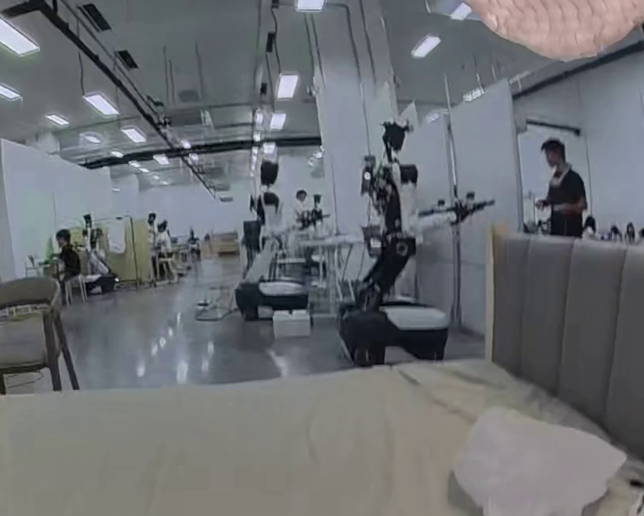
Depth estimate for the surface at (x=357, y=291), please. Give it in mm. 2971 mm
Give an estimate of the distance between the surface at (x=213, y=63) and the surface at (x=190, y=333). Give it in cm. 628.3 cm
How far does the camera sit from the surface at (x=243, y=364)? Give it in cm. 297.6 cm
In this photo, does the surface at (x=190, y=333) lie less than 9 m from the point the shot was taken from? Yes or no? yes
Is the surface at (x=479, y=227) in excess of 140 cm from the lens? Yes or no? yes
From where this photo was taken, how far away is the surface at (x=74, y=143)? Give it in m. 7.606 m
